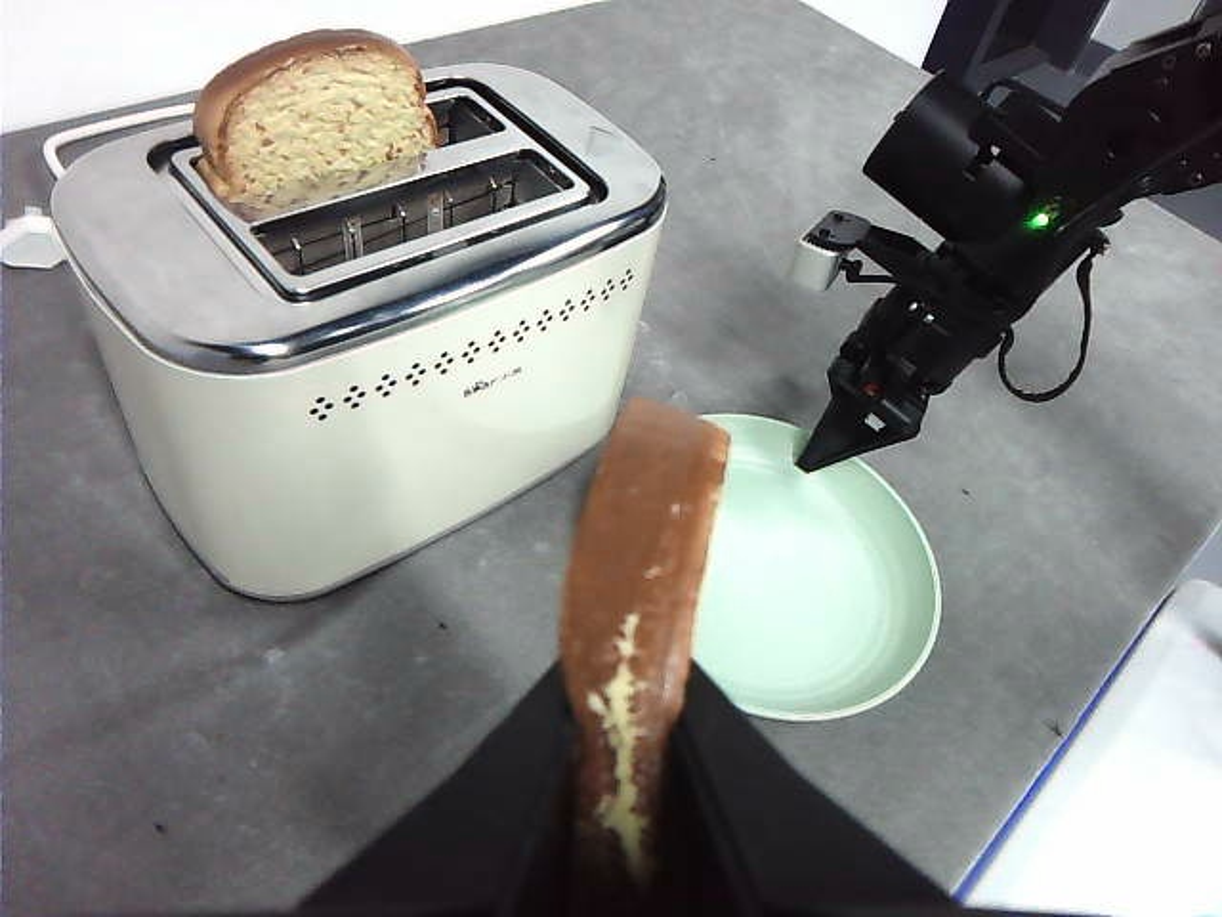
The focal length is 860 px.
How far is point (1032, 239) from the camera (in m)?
0.400
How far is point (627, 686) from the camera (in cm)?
9.4
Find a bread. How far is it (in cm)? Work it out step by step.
Location: (640, 595)
Opposite edges: (560, 650), (690, 671)
Apparent span = sqrt((690 - 560)^2 + (671 - 650)^2) = 132 px
Real span ≈ 1.5 cm
Distance = focal length * real span / apparent span = 860 * 1.5 / 132 = 9.8 cm
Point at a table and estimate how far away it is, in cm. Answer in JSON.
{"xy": [231, 747], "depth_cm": 39.2}
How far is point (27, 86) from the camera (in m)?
0.644
